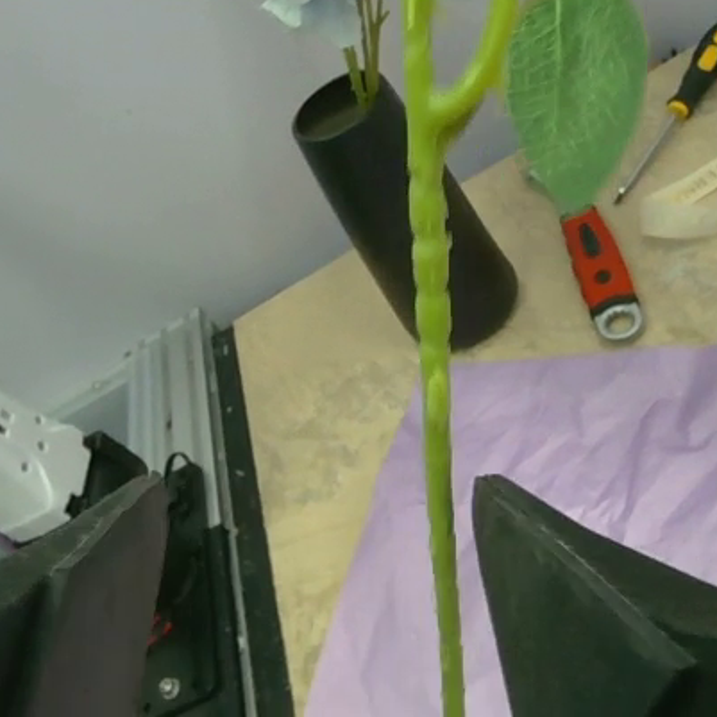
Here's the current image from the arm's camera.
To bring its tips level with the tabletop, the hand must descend 0.338m.
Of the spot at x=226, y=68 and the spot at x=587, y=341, the spot at x=587, y=341 is lower.
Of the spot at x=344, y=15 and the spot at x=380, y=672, the spot at x=344, y=15 is higher.
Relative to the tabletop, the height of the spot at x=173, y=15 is 0.262m.
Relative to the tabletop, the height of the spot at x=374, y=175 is 0.175m.
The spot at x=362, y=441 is 0.000m above the tabletop.
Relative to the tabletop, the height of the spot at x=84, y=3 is 0.308m.
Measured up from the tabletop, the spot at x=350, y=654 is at 0.018m.
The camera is 0.450m above the tabletop.
